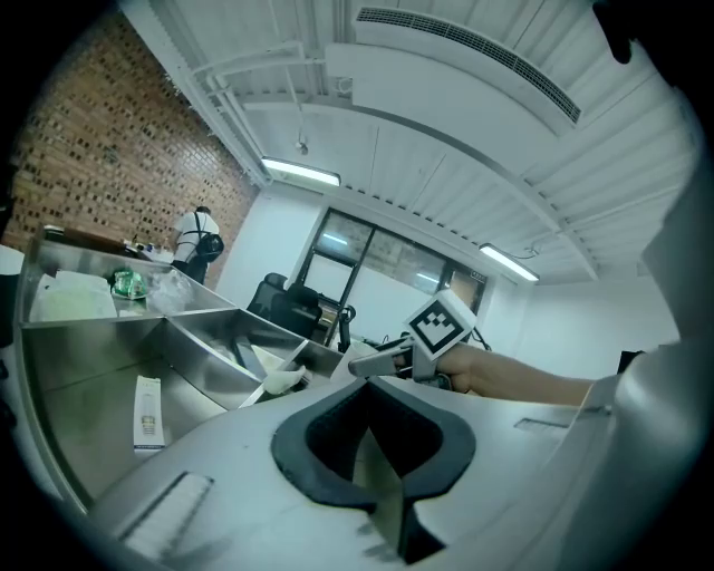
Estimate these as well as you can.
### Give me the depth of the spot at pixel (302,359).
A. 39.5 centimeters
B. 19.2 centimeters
A

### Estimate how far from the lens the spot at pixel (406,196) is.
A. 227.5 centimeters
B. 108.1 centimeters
A

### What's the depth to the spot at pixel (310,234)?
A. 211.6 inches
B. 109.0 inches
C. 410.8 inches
B

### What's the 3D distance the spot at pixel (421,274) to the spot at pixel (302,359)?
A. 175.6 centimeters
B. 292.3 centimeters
B

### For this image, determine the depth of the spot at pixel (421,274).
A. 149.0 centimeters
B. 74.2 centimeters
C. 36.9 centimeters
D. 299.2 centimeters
D

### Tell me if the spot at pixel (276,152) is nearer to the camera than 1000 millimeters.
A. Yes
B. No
B

